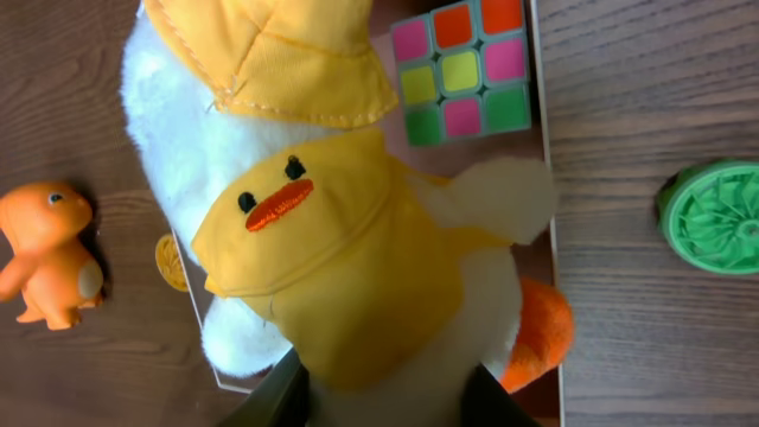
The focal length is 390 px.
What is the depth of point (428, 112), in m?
0.173
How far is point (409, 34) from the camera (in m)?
0.167
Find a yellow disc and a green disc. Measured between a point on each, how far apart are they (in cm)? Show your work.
Yellow disc: pixel (167, 253), depth ≈ 31.9 cm
Green disc: pixel (707, 203), depth ≈ 17.2 cm
Difference in the image plane ≈ 32.5 cm
Depth difference = 31.9 - 17.2 = 14.7 cm
Total distance = √(difference in the image plane² + depth difference²) = √(32.5² + 14.7²) = 35.7 cm
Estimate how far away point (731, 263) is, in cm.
17.3
